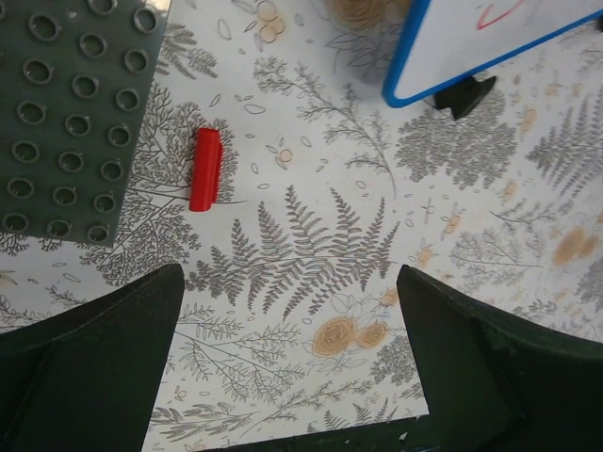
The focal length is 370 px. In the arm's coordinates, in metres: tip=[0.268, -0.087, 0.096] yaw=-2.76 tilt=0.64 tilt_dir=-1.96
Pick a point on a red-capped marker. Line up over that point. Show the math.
Red-capped marker: at (208, 150)
Where the gripper would land: (230, 210)
Offset right in the picture ≈ -0.013 m
Offset up in the picture ≈ 0.038 m
Picture right, in the arm's axes = (cos(yaw), sin(yaw)) = (cos(-2.76), sin(-2.76)) = (-0.928, -0.372)
Picture up, in the arm's axes = (-sin(yaw), cos(yaw)) = (0.372, -0.928)
Move = offset right × picture right + offset up × picture up = -0.013 × (-0.928, -0.372) + 0.038 × (0.372, -0.928) = (0.026, -0.030) m
Target = tip + move = (0.268, -0.087) + (0.026, -0.030) = (0.294, -0.117) m
Distance to move = √(0.026² + (-0.030)²) = 0.040 m
Already lined up (within 0.02 m)? 0.040 ≥ 0.02, so no
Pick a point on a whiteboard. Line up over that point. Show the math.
Whiteboard: at (450, 38)
Where the gripper would land: (230, 210)
Offset right in the picture ≈ 0.091 m
Offset up in the picture ≈ 0.088 m
Picture right, in the arm's axes = (cos(yaw), sin(yaw)) = (cos(-2.76), sin(-2.76)) = (-0.928, -0.372)
Picture up, in the arm's axes = (-sin(yaw), cos(yaw)) = (0.372, -0.928)
Move = offset right × picture right + offset up × picture up = 0.091 × (-0.928, -0.372) + 0.088 × (0.372, -0.928) = (-0.052, -0.116) m
Target = tip + move = (0.268, -0.087) + (-0.052, -0.116) = (0.216, -0.203) m
Distance to move = √((-0.052)² + (-0.116)²) = 0.127 m
Already lined up (within 0.02 m)? 0.127 ≥ 0.02, so no
